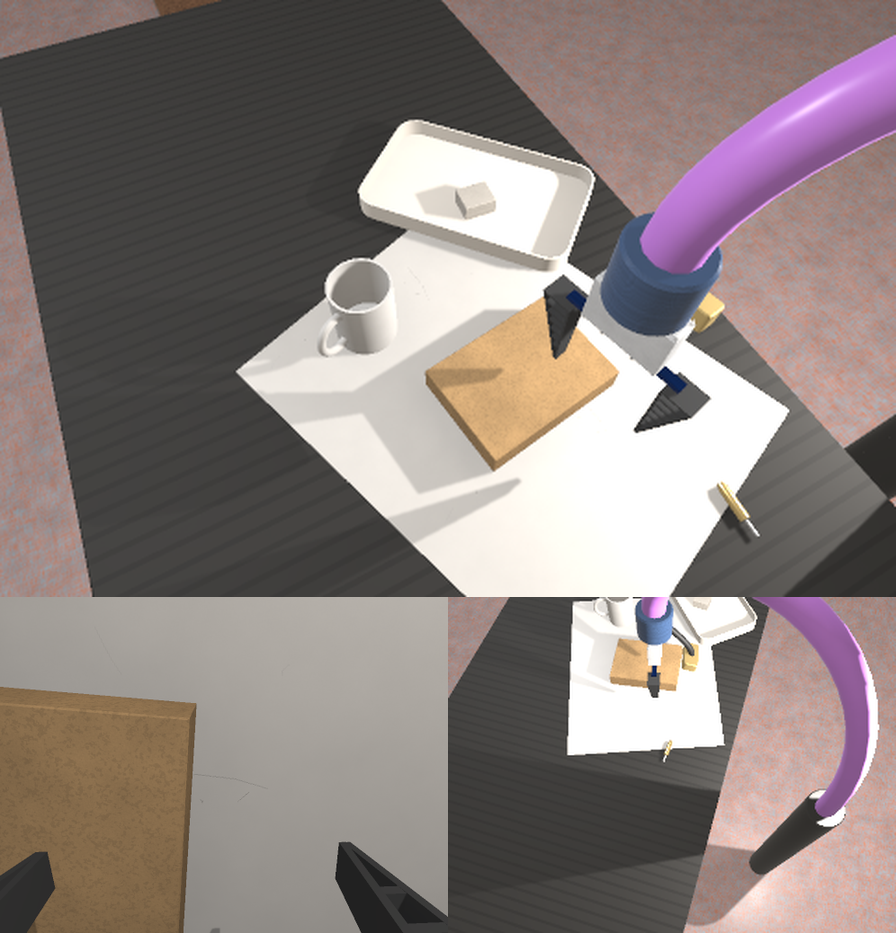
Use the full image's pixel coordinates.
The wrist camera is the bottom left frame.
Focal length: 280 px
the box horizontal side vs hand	left
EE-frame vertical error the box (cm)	up by 0.9
